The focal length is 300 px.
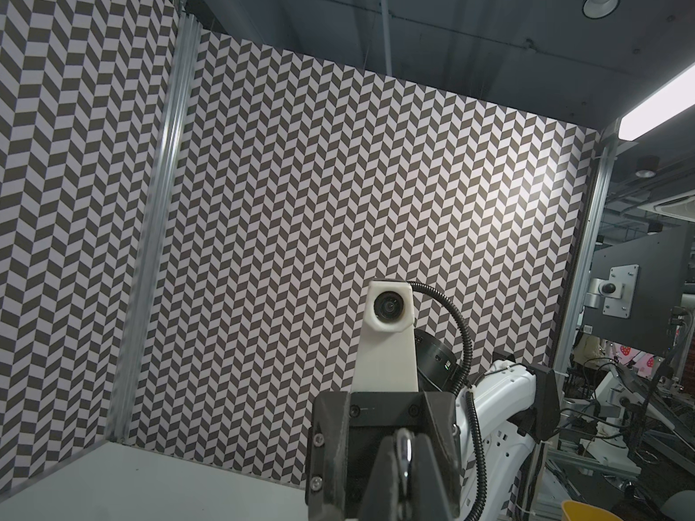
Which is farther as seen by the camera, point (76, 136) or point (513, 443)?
point (76, 136)

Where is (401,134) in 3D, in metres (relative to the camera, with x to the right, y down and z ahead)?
(0.140, -0.279, 0.725)

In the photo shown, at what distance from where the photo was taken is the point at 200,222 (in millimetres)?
805

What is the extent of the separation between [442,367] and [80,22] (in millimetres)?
774

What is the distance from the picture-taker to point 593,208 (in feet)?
2.009

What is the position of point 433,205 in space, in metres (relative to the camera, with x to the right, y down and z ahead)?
(0.216, -0.122, 0.708)

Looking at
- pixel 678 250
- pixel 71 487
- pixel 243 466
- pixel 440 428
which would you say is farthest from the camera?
pixel 243 466

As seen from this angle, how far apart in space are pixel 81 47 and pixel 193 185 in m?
0.264

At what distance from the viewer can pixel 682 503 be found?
707 mm

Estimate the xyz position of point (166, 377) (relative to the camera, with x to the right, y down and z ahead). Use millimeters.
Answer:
(-440, 279, 806)

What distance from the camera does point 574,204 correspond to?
25.54 inches

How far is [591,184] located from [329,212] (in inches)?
24.58

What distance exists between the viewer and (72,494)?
606 millimetres

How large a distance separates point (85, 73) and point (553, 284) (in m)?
1.005

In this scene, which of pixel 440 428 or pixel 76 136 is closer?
pixel 440 428

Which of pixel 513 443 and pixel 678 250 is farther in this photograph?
pixel 678 250

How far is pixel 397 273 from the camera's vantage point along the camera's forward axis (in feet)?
2.357

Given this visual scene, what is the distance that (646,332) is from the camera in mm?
489

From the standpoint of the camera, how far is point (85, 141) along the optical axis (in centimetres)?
65.0

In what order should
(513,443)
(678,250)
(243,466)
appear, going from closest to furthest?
(513,443)
(678,250)
(243,466)

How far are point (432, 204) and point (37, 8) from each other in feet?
2.319

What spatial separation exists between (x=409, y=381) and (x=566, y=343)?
62.4 cm

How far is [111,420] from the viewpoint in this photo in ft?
2.576
